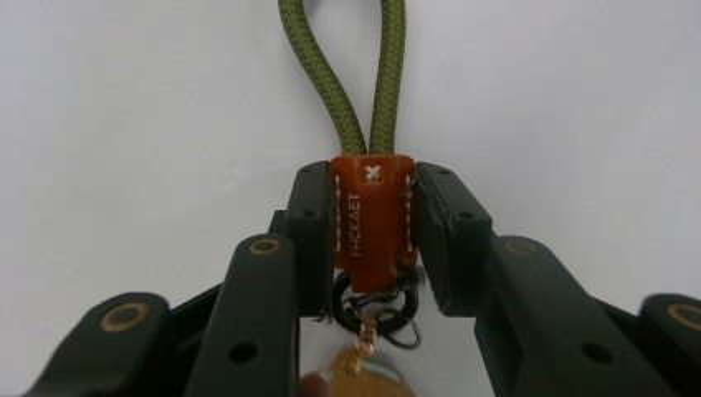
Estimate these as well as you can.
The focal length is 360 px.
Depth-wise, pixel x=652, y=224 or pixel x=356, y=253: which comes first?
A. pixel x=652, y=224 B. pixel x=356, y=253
B.
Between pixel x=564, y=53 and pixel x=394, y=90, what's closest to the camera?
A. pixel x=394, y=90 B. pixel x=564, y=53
A.
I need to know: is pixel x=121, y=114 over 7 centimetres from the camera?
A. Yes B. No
A.
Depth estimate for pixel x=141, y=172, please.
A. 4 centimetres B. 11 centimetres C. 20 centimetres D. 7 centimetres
B.
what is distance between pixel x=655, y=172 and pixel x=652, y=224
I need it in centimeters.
2 centimetres
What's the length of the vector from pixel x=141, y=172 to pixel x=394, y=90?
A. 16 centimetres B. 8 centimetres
B.
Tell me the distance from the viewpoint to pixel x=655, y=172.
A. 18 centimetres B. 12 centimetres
B.
